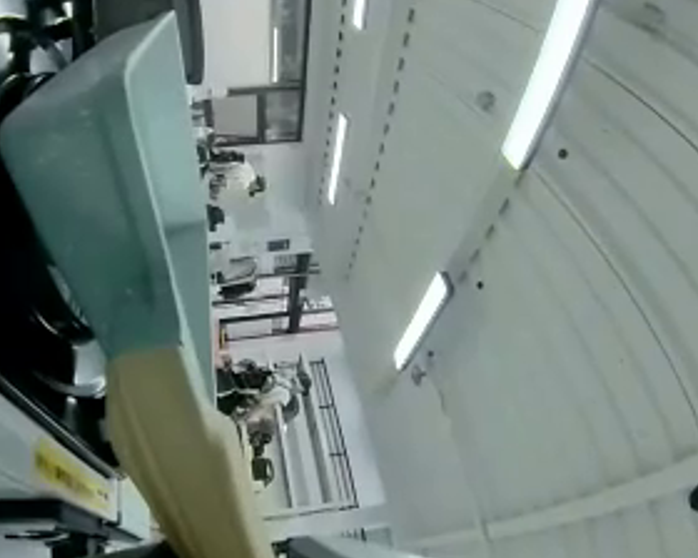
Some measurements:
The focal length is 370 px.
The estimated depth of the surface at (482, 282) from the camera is 298 cm.
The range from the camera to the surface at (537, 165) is 238 cm.
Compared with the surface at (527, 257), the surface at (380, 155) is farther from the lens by 191 cm.
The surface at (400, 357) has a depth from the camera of 353 cm.
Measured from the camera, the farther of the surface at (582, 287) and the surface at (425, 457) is the surface at (425, 457).
